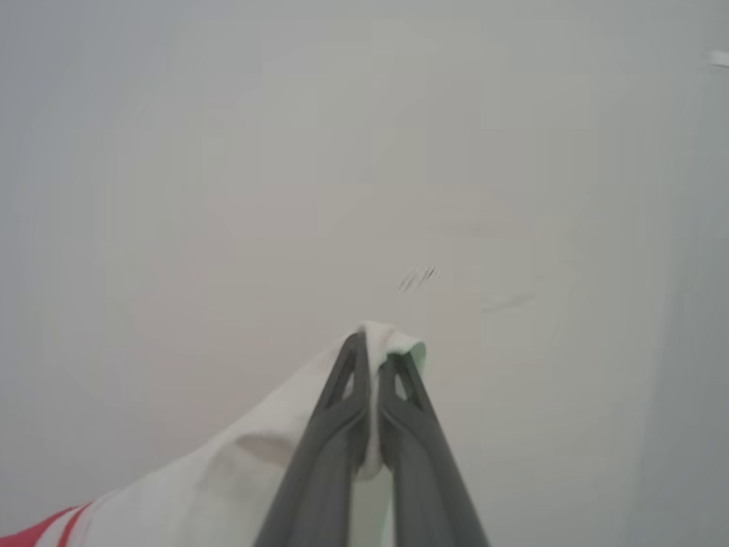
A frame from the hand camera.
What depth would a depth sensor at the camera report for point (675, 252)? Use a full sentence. Point (675, 252) appears at a camera distance of 0.40 meters.
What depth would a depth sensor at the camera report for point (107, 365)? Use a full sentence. Point (107, 365) lies at roughly 0.43 meters from the camera.
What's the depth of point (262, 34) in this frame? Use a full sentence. The distance between the lens and point (262, 34) is 0.44 meters.
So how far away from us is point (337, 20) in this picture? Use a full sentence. In this image, the depth of point (337, 20) is roughly 0.43 meters.
